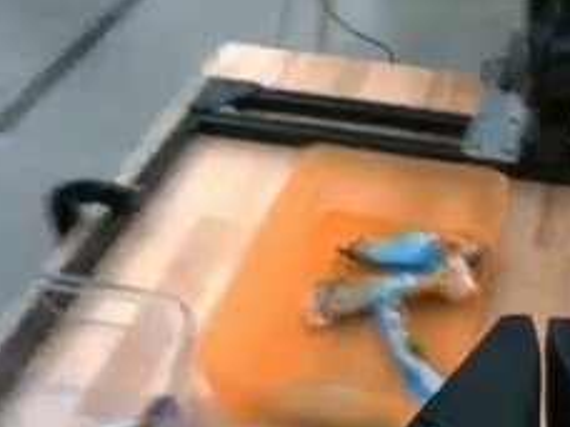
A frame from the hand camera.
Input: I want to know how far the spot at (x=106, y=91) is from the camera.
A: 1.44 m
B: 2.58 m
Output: B: 2.58 m
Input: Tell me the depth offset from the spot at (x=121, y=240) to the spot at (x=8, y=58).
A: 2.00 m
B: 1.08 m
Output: A: 2.00 m
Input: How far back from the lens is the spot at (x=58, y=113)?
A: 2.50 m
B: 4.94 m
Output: A: 2.50 m
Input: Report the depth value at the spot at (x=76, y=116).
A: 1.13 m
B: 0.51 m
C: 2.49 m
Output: C: 2.49 m
